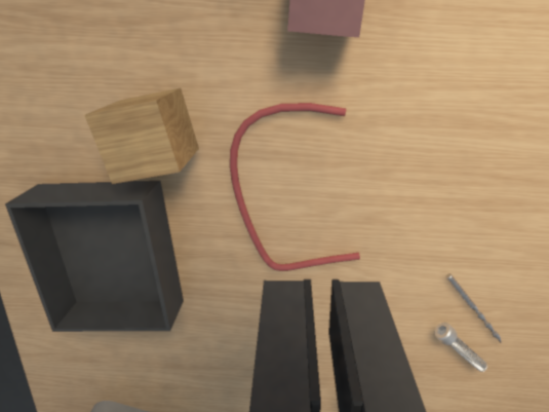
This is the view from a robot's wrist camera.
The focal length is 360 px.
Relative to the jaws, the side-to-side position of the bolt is ten centimetres to the right.
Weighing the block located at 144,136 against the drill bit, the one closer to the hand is the block.
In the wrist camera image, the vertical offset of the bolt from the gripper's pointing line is twelve centimetres down.
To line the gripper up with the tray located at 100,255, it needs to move thirteen centimetres to the left.
